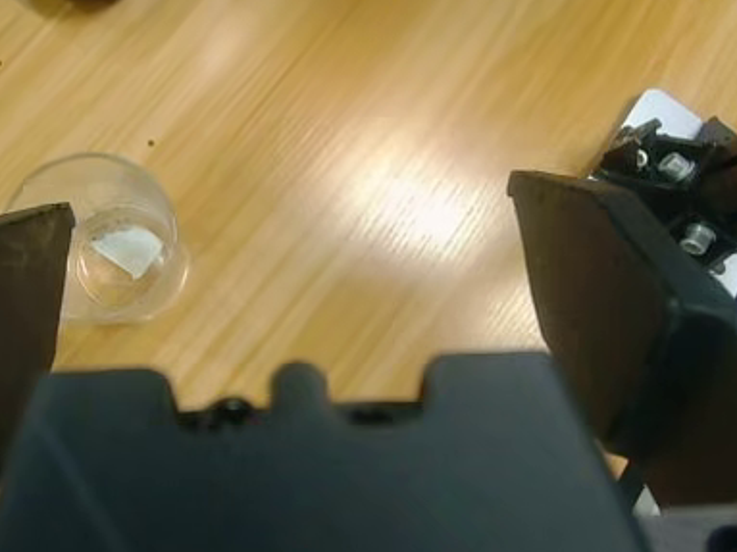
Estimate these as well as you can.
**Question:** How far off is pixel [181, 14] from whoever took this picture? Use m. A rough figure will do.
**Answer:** 0.32

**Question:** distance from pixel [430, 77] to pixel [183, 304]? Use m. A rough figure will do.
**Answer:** 0.20

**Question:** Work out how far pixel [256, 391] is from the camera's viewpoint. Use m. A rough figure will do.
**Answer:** 0.31

